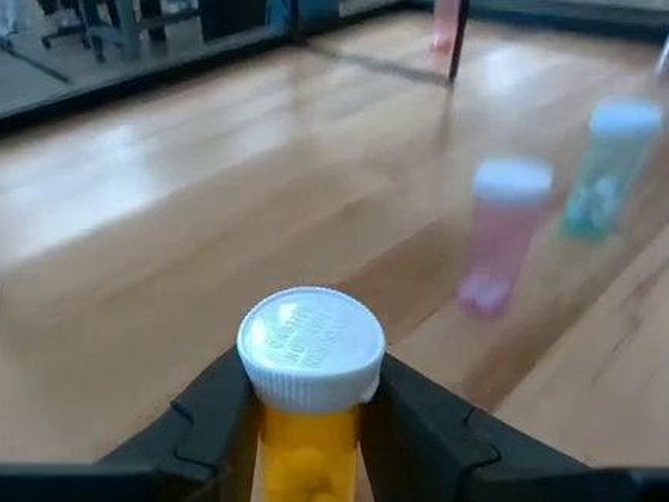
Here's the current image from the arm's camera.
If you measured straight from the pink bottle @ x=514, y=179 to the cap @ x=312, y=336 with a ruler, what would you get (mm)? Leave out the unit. 128
